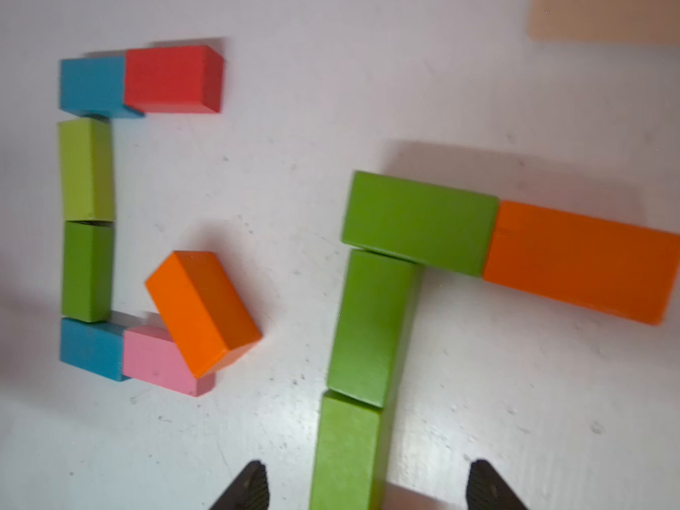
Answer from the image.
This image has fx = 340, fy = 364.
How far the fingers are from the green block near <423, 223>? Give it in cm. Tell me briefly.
Roughly 8.8 cm.
